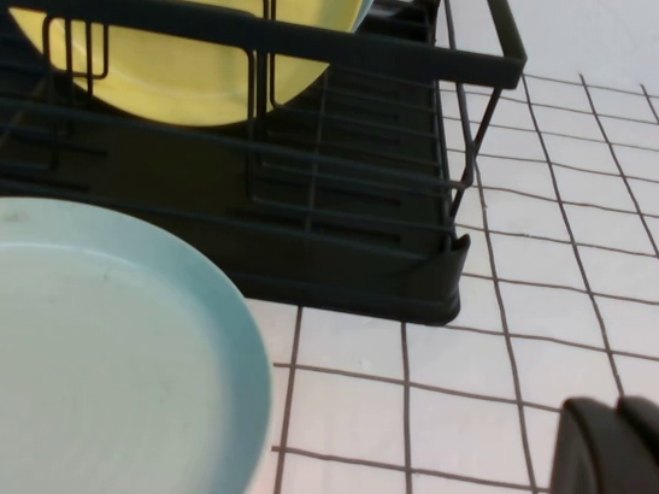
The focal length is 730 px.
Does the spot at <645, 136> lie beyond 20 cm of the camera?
Yes
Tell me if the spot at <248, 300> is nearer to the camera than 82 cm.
Yes
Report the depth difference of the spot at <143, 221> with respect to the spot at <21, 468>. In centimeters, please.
Approx. 9.4 cm
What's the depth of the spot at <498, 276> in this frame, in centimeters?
Approx. 39.9 cm
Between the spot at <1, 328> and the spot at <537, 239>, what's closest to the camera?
The spot at <1, 328>
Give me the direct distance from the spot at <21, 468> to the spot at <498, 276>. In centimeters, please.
Approx. 25.3 cm
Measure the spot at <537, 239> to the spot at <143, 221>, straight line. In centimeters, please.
Approx. 22.7 cm
